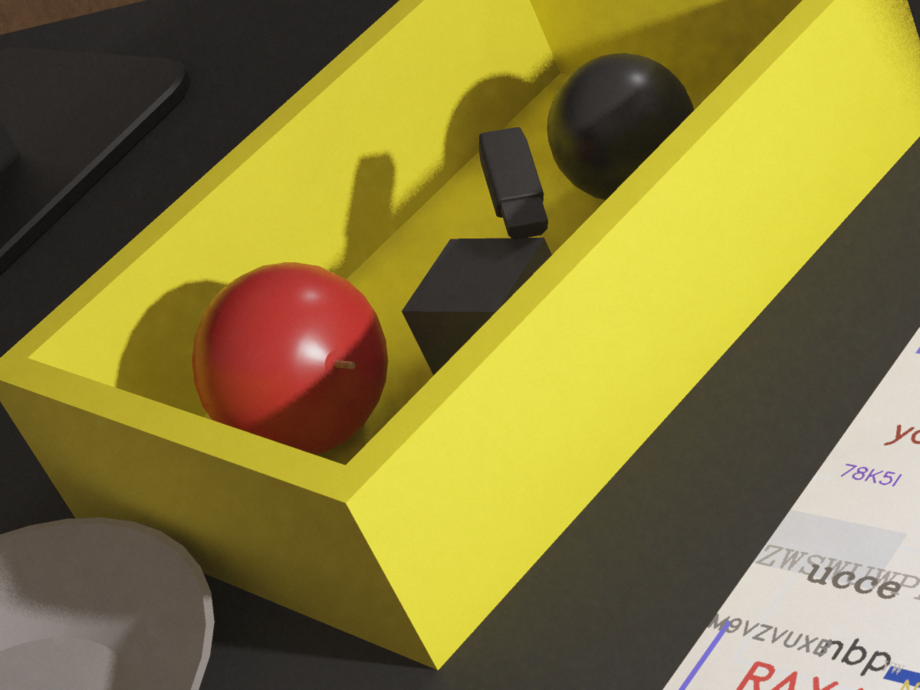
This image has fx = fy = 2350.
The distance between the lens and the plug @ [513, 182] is 84.4 cm.
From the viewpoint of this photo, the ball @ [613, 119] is 87.0 cm away.
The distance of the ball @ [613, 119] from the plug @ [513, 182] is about 5.2 cm.
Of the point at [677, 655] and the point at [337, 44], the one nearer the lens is the point at [677, 655].
